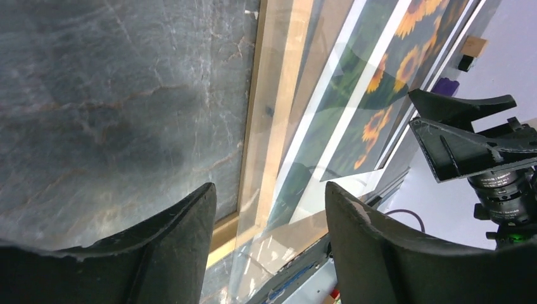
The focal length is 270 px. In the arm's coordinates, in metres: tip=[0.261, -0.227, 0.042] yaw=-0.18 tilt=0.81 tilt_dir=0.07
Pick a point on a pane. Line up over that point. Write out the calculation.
Pane: at (347, 50)
Spot straight below the gripper: (228, 156)
Error right in the picture ≈ 0.115 m
Error up in the picture ≈ 0.037 m
Picture right, in the arm's axes = (cos(yaw), sin(yaw)) = (cos(-0.18), sin(-0.18)) = (0.984, -0.179)
Picture up, in the arm's axes = (-sin(yaw), cos(yaw)) = (0.179, 0.984)
Move = error right · picture right + error up · picture up = 0.115 · (0.984, -0.179) + 0.037 · (0.179, 0.984) = (0.120, 0.016) m
Target = tip + move = (0.261, -0.227) + (0.120, 0.016) = (0.381, -0.211) m
Length of the move = √(0.120² + 0.016²) = 0.121 m
Lined up before moving (within 0.02 m)? 0.121 ≥ 0.02, so no
